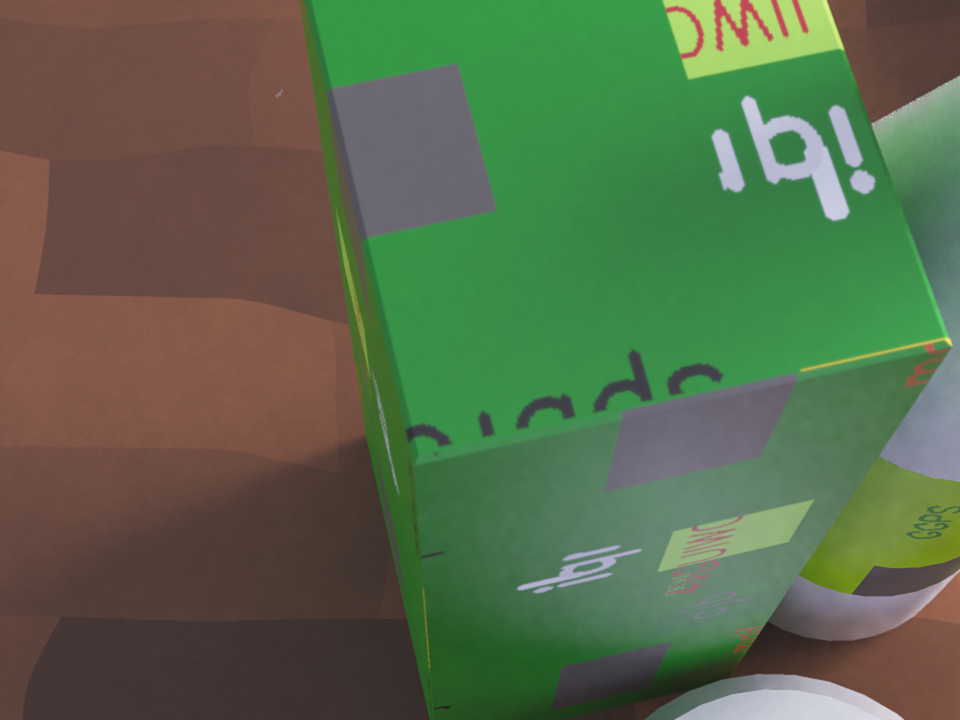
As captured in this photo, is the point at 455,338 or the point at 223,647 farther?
the point at 223,647

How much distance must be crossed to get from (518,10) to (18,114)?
25.0 centimetres

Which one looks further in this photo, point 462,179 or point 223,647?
point 223,647

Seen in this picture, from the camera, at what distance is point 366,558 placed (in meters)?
0.404

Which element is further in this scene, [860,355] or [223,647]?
[223,647]

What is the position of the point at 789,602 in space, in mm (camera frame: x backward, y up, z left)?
(-380, -52, -67)

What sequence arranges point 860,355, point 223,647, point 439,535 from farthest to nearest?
point 223,647 > point 439,535 > point 860,355

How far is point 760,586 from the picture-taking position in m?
0.311

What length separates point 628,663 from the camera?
0.347 metres

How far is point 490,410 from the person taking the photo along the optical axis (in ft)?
0.681

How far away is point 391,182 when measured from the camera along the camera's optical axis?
21.9cm

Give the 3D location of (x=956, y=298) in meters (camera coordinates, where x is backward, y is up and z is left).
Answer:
(-0.253, 0.009, -0.068)

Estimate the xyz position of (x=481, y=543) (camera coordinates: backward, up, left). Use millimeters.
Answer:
(-243, -25, 0)

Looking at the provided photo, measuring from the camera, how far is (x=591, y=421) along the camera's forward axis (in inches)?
8.18

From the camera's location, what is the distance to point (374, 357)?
0.255 m

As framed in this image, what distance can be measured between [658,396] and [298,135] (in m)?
0.253

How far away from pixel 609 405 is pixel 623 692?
0.180 m

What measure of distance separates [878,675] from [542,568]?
0.520ft

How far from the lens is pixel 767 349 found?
0.692 feet

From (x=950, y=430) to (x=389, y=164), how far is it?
10.5 centimetres

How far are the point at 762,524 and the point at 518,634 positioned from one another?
0.172ft

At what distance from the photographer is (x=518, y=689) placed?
345mm

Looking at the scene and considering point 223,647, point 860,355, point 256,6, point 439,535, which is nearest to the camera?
point 860,355
